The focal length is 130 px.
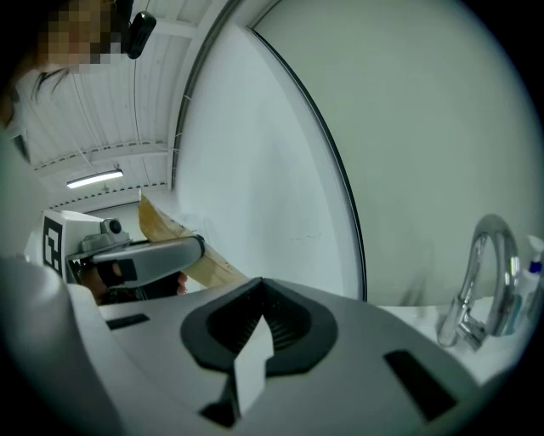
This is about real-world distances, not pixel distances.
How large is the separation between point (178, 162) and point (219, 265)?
275.1 cm

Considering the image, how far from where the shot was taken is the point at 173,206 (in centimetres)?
336.4

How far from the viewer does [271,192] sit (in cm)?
41.1

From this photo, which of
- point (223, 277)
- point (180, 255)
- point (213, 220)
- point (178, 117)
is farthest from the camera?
point (178, 117)

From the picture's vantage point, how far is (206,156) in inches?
32.09

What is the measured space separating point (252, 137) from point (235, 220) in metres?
0.384

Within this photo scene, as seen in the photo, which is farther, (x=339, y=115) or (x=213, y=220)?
(x=213, y=220)

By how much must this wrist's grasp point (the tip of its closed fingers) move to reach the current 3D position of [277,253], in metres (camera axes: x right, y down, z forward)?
(0.033, 0.076, 0.338)

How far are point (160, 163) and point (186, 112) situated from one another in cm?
176.8

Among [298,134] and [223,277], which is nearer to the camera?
[223,277]

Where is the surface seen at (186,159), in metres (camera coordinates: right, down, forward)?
(-1.089, -0.746, 1.427)

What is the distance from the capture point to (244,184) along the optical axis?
0.520 meters

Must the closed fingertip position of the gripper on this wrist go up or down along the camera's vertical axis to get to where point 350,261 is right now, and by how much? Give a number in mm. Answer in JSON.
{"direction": "down", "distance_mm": 74}

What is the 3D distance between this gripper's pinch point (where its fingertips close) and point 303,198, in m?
0.260

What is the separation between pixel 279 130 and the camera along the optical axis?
1.113 ft

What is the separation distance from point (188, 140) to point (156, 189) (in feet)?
10.239

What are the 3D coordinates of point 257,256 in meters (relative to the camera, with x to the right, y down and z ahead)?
(-0.057, 0.174, 0.547)

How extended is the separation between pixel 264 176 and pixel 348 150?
0.285 m

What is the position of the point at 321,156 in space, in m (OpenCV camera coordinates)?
(0.142, -0.167, 0.322)

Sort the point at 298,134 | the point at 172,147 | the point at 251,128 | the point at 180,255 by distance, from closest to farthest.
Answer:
1. the point at 180,255
2. the point at 298,134
3. the point at 251,128
4. the point at 172,147

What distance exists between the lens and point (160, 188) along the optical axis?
10.554ft

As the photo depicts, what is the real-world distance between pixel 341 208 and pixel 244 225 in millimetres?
405

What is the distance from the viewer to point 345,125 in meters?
0.327

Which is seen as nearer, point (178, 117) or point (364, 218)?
point (364, 218)

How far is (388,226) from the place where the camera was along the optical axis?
297 millimetres

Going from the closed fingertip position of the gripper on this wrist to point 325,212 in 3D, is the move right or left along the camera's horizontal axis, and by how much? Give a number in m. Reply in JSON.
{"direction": "right", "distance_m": 0.138}

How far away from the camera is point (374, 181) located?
0.308m
